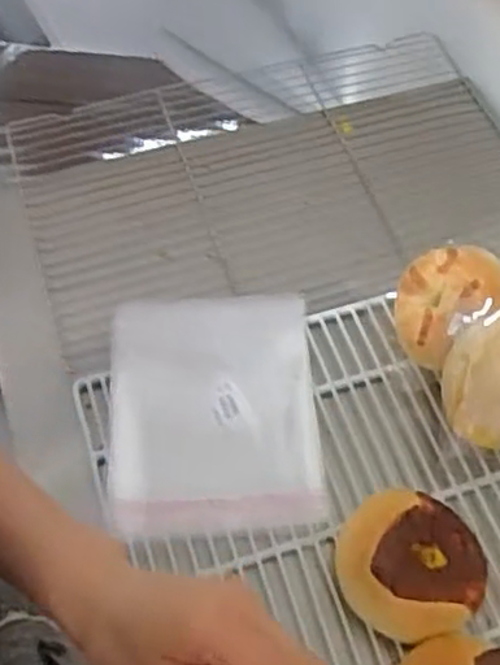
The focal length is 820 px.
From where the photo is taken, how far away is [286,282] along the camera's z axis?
787 millimetres

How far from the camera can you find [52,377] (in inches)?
29.06

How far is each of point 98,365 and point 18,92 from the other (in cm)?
59.3

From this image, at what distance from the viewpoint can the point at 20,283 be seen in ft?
2.509

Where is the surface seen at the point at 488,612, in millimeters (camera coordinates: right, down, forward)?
(184, 214, 648)

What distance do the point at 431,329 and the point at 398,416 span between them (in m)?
0.082

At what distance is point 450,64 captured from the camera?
932 mm

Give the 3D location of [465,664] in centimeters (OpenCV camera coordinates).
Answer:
(14.9, 22.8, 58.7)

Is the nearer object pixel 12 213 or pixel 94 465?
pixel 94 465

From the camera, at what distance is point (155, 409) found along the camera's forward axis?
71.7cm

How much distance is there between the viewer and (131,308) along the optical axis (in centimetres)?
75.2

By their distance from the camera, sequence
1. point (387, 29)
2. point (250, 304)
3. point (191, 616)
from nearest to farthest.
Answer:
point (191, 616), point (250, 304), point (387, 29)

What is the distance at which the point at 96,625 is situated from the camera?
0.372 m

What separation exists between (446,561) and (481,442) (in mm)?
104

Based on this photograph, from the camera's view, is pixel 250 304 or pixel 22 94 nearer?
pixel 250 304

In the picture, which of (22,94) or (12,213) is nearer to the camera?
(12,213)

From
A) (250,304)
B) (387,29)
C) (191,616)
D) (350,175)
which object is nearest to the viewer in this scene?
(191,616)

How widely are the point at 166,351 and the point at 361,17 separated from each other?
64.9 centimetres

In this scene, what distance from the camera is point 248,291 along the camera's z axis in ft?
2.565

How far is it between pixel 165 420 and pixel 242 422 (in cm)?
6.6

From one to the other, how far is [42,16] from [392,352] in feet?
2.291

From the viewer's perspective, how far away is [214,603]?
358mm

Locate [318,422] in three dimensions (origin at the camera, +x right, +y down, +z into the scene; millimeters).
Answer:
(60, 78, 724)
